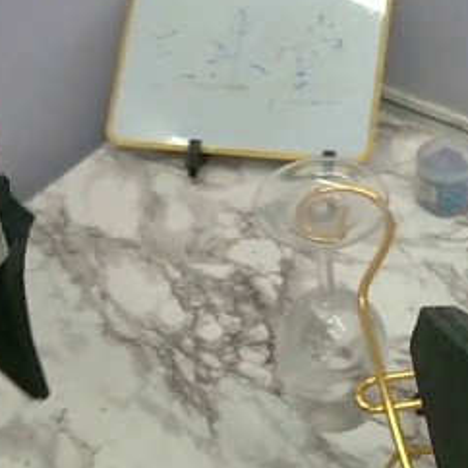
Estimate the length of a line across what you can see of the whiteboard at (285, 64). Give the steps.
Real span ≈ 29.7 cm
Opposite edges: (120, 61), (383, 67)
Span in pixels = √((383 - 120)² + (67 - 61)²) = 263 px
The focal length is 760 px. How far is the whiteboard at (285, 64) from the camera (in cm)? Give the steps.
Depth = focal length · real span / span in pixels = 760 · 29.7 / 263 = 85.8 cm
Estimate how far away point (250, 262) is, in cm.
74.4
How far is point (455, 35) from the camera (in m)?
0.793
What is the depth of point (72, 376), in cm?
68.2
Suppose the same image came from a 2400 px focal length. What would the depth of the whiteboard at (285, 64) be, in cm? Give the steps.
Depth = focal length · real span / span in pixels = 2400 · 29.7 / 263 = 271.0 cm
